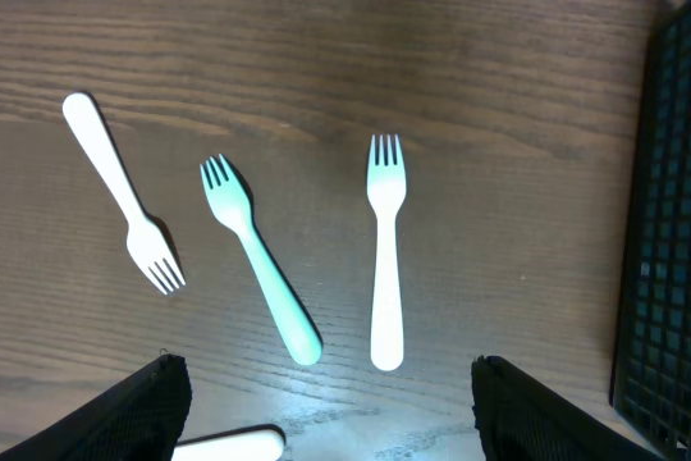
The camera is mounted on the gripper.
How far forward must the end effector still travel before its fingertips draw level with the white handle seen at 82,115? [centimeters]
23cm.
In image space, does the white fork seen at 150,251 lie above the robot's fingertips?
Yes.
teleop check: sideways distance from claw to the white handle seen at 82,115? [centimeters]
18cm left.
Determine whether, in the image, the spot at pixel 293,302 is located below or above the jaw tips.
Above.
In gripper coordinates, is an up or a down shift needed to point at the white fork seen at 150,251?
Down.
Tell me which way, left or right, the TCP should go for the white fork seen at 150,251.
Left.
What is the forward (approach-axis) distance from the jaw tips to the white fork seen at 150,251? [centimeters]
18cm.
